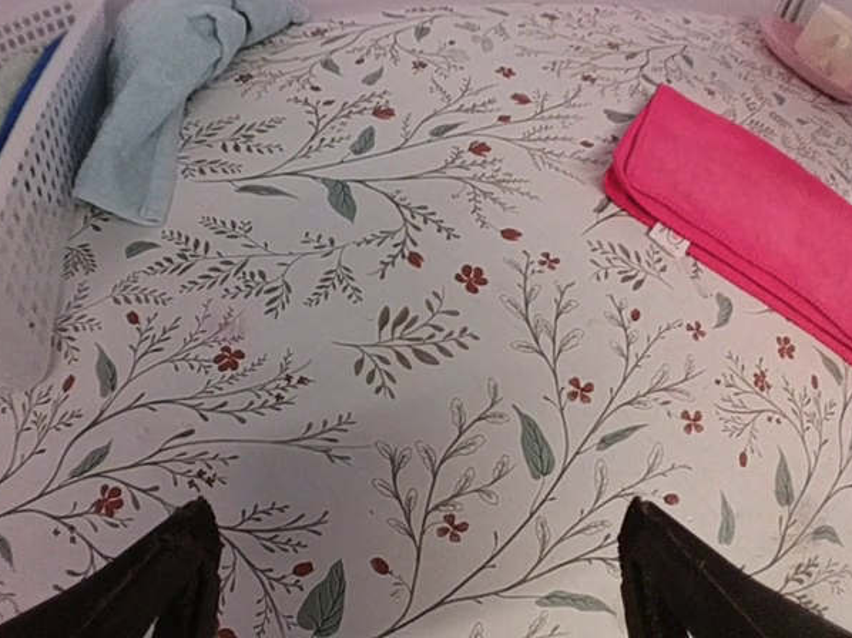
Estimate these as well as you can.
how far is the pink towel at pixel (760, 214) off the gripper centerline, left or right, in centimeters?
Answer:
right 23.7
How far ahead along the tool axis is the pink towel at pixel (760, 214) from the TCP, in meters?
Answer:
0.214
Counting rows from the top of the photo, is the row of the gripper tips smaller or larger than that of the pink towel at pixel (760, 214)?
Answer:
larger
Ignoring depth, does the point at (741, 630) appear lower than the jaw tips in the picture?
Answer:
yes
